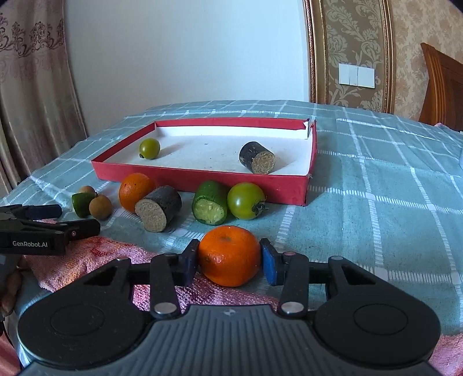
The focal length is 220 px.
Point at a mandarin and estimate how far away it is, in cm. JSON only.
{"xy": [229, 255], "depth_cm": 12.4}
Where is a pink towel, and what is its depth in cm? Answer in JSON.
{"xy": [87, 260], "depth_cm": 14.1}
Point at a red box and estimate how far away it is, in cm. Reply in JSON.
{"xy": [200, 178], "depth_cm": 22.2}
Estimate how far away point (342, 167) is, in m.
0.26
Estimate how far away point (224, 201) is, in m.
0.19
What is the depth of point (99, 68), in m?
0.85
